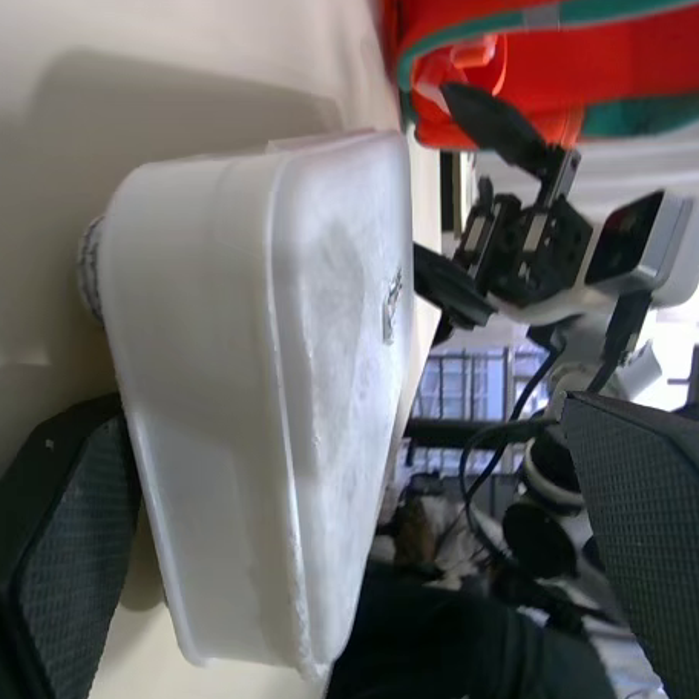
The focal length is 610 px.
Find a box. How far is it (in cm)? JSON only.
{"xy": [265, 379], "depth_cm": 6.9}
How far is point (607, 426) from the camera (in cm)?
8.6
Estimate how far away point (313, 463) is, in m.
0.074
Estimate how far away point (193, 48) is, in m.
0.111
